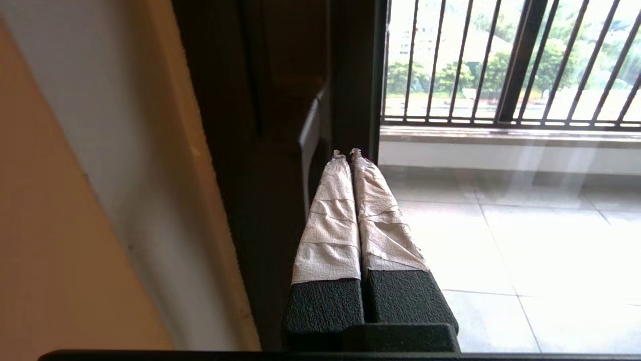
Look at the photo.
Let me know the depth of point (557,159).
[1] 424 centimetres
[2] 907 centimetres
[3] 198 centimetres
[3] 198 centimetres
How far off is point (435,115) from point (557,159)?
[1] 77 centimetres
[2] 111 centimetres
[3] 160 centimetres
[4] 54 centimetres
[1] 77 centimetres
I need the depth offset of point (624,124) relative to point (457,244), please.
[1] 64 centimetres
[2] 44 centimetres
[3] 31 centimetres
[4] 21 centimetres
[3] 31 centimetres
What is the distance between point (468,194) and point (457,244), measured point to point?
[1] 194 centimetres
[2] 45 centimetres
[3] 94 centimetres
[2] 45 centimetres
